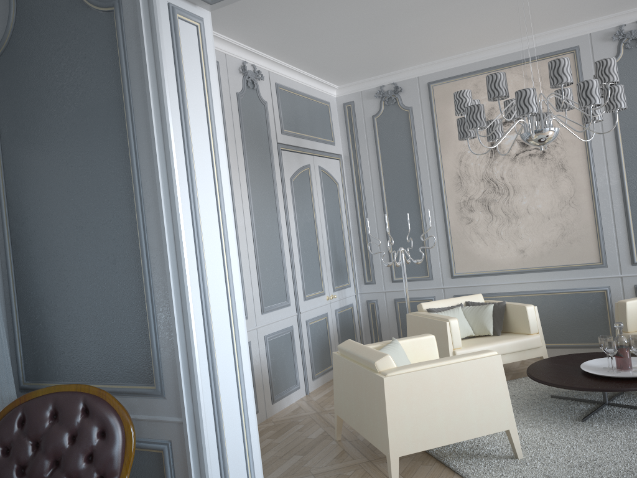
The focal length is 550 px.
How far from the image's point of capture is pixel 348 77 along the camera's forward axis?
526cm

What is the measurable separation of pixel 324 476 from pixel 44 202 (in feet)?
6.31

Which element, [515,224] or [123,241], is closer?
[123,241]

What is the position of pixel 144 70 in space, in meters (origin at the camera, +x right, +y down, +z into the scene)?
(-0.61, -0.56, 1.93)

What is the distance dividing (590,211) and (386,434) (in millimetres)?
2954

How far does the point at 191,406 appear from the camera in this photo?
6.28 feet

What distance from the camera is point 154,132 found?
1.92 meters

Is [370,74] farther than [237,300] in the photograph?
Yes

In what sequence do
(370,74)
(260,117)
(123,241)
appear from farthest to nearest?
1. (370,74)
2. (260,117)
3. (123,241)

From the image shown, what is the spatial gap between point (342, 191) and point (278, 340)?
1.88 meters

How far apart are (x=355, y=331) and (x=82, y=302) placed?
3.57 metres

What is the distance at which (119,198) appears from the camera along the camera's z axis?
6.65 feet

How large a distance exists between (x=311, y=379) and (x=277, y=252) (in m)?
1.13

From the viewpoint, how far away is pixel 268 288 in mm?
4170

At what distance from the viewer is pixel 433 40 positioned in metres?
4.50

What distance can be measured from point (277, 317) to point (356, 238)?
162 centimetres

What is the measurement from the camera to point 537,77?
15.5 feet

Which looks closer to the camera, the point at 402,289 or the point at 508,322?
the point at 508,322

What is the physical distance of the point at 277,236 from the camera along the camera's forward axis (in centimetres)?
437

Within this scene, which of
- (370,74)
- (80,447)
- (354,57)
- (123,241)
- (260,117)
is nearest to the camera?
(80,447)

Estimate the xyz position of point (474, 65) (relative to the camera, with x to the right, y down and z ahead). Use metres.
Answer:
(1.41, -1.47, 4.96)

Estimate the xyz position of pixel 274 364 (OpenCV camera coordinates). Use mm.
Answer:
(-328, 1010, 4128)

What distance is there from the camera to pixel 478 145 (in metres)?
4.97
